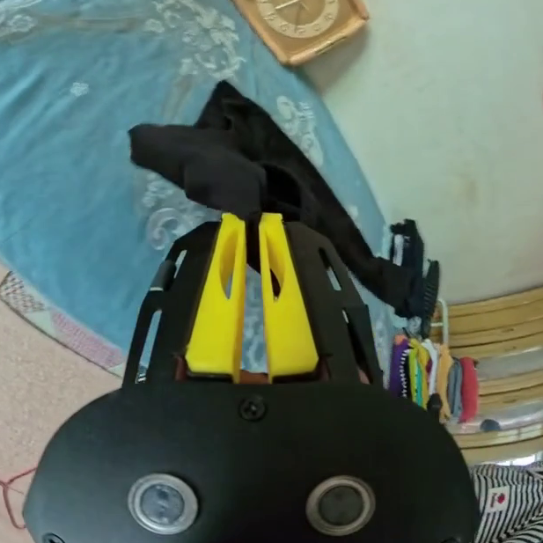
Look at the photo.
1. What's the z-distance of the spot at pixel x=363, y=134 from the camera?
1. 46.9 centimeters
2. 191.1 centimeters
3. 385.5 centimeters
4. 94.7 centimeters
4
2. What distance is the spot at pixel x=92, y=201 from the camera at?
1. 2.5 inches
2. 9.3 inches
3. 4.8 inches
2
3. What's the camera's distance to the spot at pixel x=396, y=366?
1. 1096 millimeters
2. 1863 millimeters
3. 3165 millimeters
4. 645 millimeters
1
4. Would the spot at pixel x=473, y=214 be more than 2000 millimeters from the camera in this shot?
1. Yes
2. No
2
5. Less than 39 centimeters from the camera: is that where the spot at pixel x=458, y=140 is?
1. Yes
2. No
2
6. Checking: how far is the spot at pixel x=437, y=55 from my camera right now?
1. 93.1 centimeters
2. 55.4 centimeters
2
